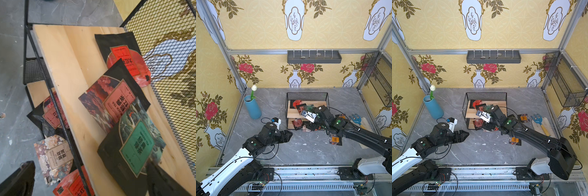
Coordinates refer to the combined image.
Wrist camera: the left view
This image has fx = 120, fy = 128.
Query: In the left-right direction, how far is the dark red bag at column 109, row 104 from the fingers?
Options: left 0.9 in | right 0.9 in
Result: right 0.9 in
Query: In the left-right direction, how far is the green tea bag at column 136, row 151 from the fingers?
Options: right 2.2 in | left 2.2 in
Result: right 2.2 in
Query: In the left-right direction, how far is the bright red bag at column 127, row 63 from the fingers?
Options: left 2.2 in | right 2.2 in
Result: right 2.2 in
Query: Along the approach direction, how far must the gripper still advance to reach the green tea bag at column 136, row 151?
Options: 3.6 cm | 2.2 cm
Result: 3.6 cm
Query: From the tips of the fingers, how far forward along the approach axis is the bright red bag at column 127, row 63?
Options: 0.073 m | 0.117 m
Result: 0.117 m
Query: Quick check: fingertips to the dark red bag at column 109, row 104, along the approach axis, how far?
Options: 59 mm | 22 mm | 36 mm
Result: 59 mm
